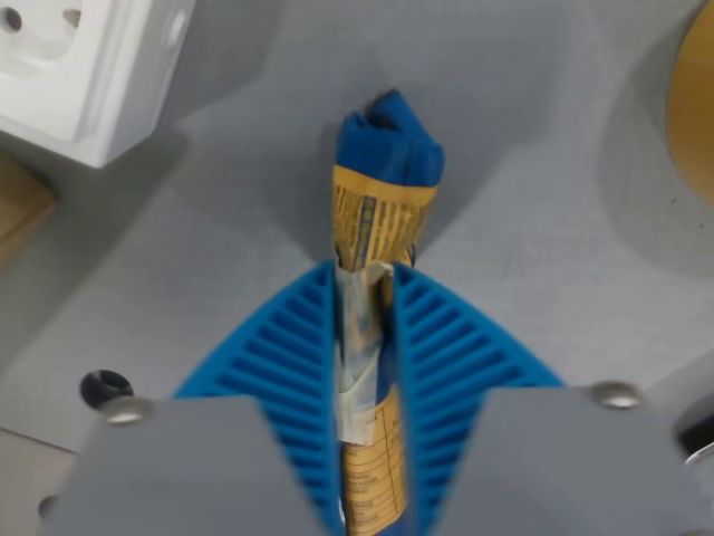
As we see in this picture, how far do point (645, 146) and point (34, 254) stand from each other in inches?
7.38

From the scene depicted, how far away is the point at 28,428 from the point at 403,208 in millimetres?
162

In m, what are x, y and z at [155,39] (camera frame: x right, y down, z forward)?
(-0.046, -0.054, 0.154)

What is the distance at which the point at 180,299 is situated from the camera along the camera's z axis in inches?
8.58

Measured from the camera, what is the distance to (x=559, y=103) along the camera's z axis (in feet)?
0.63

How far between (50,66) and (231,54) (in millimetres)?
54

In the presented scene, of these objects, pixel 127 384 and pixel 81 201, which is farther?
pixel 127 384

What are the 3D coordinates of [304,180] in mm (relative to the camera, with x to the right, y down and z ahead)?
(-17, -28, 201)

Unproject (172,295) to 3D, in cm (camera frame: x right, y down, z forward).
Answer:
(-6.1, 0.6, 21.7)

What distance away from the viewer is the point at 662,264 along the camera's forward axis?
0.22 m

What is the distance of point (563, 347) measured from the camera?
22.8cm

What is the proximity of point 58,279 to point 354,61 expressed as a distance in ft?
0.38

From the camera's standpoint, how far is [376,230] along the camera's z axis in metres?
0.17

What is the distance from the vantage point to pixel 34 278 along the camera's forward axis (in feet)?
0.70

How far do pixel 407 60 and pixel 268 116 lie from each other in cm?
4.2

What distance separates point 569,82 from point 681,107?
3.1cm

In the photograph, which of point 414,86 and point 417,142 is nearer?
point 417,142

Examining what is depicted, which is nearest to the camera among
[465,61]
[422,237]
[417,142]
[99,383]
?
[417,142]

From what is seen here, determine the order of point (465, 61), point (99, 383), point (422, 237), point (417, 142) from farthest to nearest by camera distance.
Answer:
point (99, 383) > point (422, 237) > point (465, 61) > point (417, 142)

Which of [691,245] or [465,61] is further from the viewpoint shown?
[691,245]

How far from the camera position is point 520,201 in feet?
0.67

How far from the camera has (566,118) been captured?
195 millimetres

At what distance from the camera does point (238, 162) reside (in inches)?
7.81
